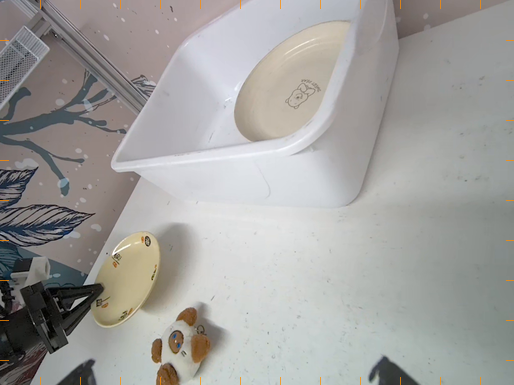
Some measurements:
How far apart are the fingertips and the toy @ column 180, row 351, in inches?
11.2
